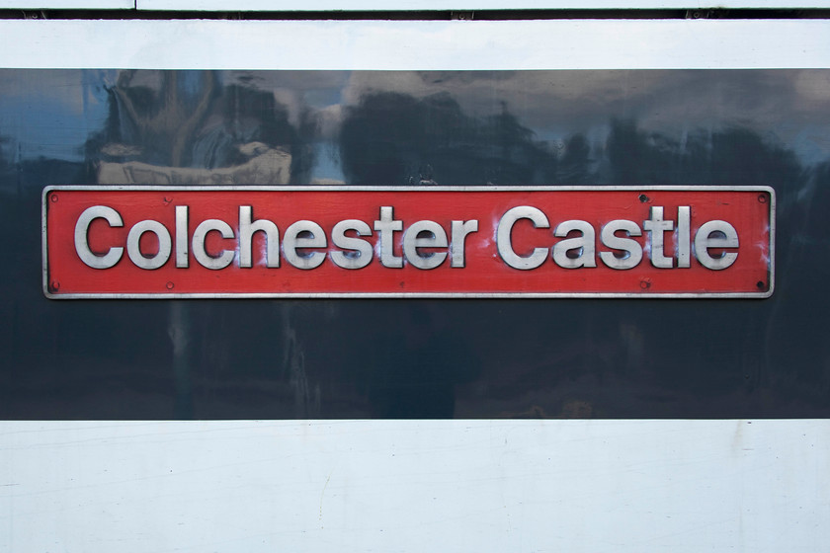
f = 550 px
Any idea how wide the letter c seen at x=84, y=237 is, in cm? About 11.0 cm
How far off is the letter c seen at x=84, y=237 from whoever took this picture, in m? About 1.237 m
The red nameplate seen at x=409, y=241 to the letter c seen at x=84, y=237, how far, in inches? About 28.7 in
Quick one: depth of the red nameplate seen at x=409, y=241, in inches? About 48.9 in
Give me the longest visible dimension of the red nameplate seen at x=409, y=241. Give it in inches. About 64.4 in
